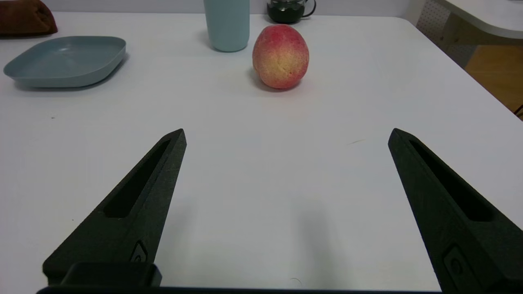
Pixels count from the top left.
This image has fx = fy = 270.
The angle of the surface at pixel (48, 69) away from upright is 83°.
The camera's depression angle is 44°.
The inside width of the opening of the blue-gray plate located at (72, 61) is 13.5 cm.
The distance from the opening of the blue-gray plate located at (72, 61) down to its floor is 2.0 cm.
